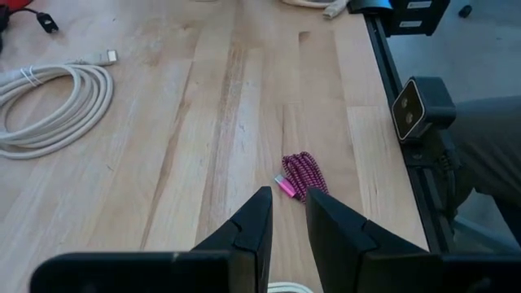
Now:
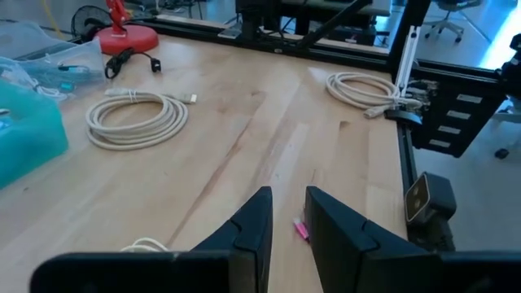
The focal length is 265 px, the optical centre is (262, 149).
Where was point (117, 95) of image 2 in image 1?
[8, 82]
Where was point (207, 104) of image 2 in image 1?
[132, 59]
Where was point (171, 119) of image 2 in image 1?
[92, 93]
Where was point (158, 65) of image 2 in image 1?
[50, 22]
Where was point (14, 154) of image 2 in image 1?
out of view
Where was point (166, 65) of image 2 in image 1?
[63, 17]
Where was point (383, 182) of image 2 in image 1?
[363, 98]
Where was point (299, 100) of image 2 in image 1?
[243, 19]
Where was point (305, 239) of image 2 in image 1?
[293, 197]
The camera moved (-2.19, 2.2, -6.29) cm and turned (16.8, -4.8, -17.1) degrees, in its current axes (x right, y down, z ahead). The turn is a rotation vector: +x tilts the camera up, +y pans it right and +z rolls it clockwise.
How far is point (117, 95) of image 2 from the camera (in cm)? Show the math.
In image 1: (8, 82)
Lens distortion: small
Without the rotation = (8, 82) rotated by (-16.8, 4.8, 17.1) degrees = (77, 103)
Disparity in x = 77 - 117 = -40 px
Pixels from centre = 77 - 262 = -185 px
Depth = (focal length * move right - pixels from centre * move ahead) / disparity = (265 * (-2.19) - (-185) * (-6.29)) / (-40) = (-580.35 - 1163.65) / (-40) = -1744 / (-40) = 43.6 cm
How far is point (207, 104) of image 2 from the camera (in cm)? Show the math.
In image 1: (132, 59)
Lens distortion: small
Without the rotation = (132, 59) rotated by (-16.8, 4.8, 17.1) degrees = (184, 113)
Disparity in x = 184 - 207 = -23 px
Pixels from centre = 184 - 262 = -78 px
Depth = (focal length * move right - pixels from centre * move ahead) / disparity = (265 * (-2.19) - (-78) * (-6.29)) / (-23) = (-580.35 - 490.62) / (-23) = -1070.97 / (-23) = 46.6 cm
